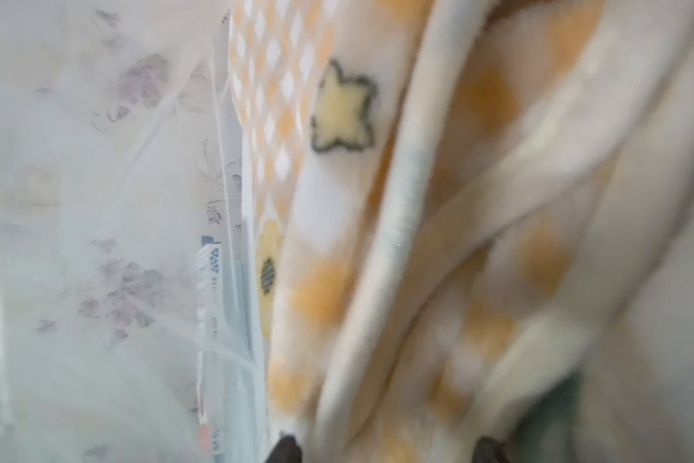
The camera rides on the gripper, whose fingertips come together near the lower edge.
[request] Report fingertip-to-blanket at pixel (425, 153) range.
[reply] About 2.4 inches
